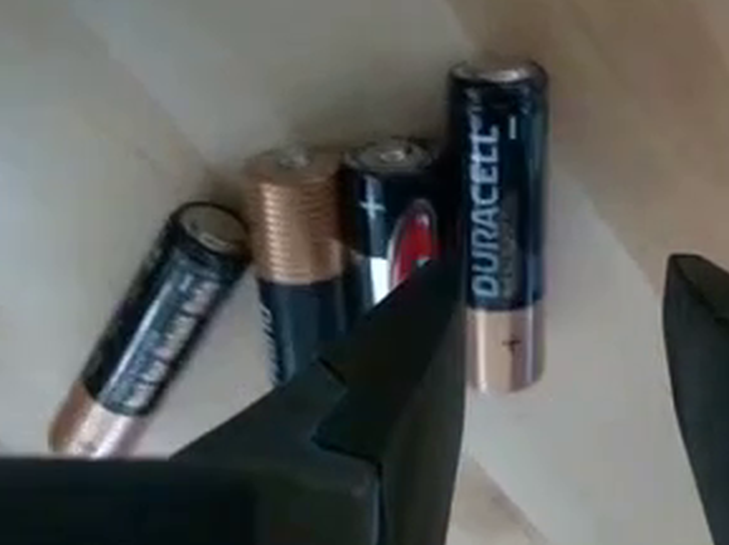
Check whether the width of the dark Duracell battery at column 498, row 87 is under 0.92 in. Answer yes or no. yes
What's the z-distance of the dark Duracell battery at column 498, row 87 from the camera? 4.1 in
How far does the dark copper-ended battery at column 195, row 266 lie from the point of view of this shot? 4.6 in
